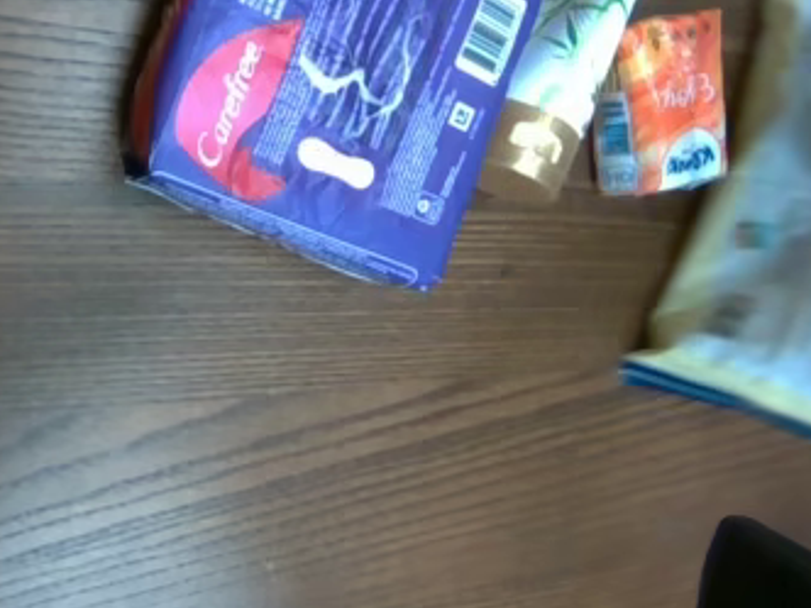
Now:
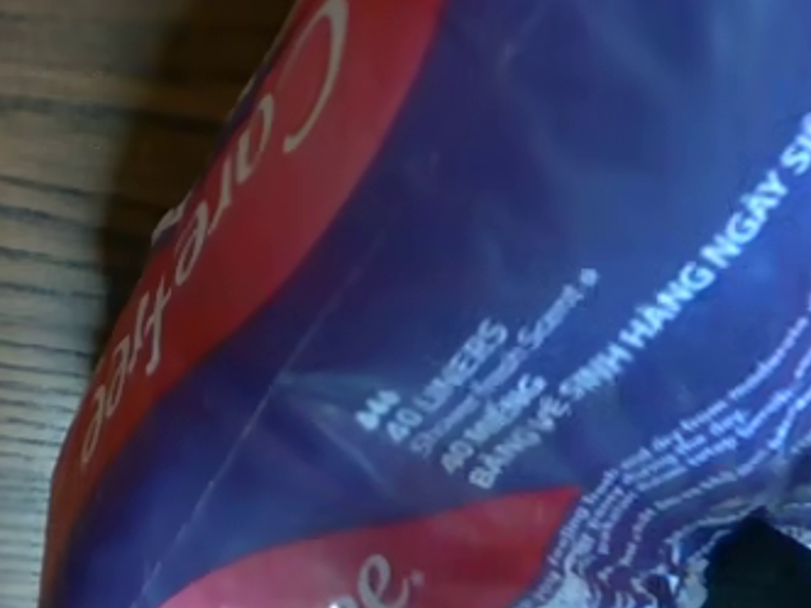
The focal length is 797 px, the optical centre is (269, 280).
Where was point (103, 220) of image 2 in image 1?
[119, 45]
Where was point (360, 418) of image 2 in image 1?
[238, 2]
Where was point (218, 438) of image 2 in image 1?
[201, 20]
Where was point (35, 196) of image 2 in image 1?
[92, 36]
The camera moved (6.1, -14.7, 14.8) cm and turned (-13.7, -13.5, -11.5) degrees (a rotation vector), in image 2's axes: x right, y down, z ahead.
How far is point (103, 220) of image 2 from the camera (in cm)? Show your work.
Match in image 1: (119, 45)
Lens distortion: small
Corrected for the turn = (119, 45) rotated by (13.7, 13.5, 11.5) degrees = (377, -188)
Shift in y = -188 - 220 = -408 px
Pixels from centre = -188 - 280 = -468 px
Depth = (focal length * move down - pixels from centre * move ahead) / shift = (797 * (-14.7) - (-468) * 14.8) / (-408) = (-11715.9 - (-6926.4)) / (-408) = -4789.5 / (-408) = 11.7 cm
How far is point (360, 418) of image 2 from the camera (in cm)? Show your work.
Match in image 1: (238, 2)
Lens distortion: small
Corrected for the turn = (238, 2) rotated by (13.7, 13.5, 11.5) degrees = (523, -228)
Shift in y = -228 - 418 = -646 px
Pixels from centre = -228 - 280 = -508 px
Depth = (focal length * move down - pixels from centre * move ahead) / shift = (797 * (-14.7) - (-508) * 14.8) / (-646) = (-11715.9 - (-7518.4)) / (-646) = -4197.5 / (-646) = 6.5 cm
